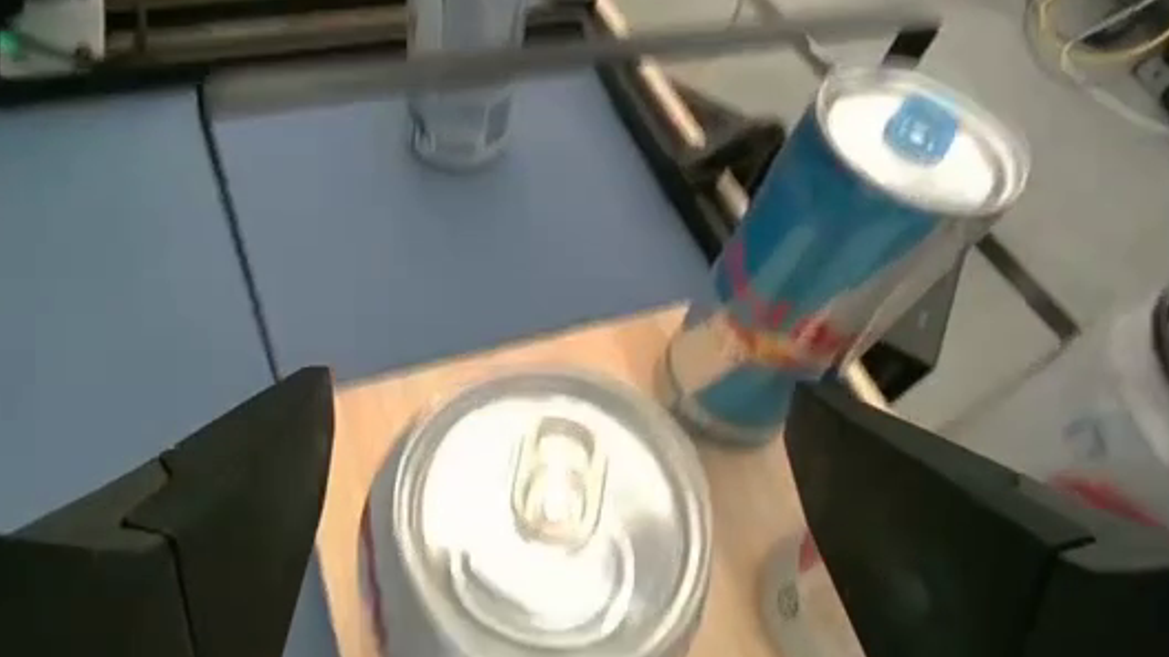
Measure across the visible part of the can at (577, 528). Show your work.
Physical span ≈ 5.9 cm
Edge pixels: (361, 528), (708, 528)
Span in the image = 708 − 361 = 347 px
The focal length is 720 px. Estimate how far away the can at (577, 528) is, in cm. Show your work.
Depth = focal length × physical span / span in the image = 720 × 5.9 / 347 = 12.2 cm
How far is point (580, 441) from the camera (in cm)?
12.7
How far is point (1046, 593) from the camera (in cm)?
6.3
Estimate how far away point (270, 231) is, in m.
0.36
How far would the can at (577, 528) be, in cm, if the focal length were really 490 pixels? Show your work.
Depth = focal length × physical span / span in the image = 490 × 5.9 / 347 = 8.3 cm
